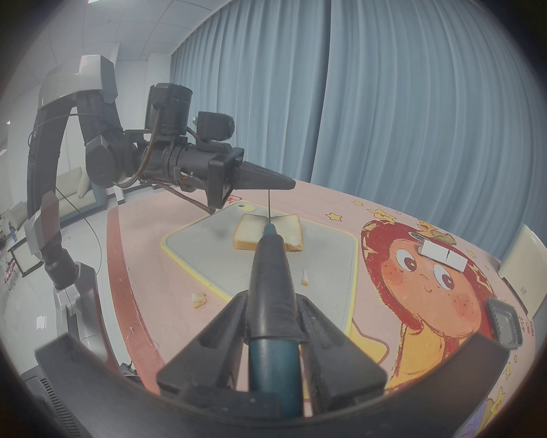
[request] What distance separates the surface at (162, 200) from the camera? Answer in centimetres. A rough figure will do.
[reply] 32 cm
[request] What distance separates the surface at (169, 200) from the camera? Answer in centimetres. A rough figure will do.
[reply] 32 cm
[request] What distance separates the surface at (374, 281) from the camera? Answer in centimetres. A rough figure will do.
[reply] 16 cm
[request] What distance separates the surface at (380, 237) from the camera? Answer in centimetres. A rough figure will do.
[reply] 25 cm
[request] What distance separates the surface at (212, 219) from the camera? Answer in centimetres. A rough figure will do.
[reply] 25 cm
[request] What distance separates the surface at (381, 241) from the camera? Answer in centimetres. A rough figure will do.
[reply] 24 cm
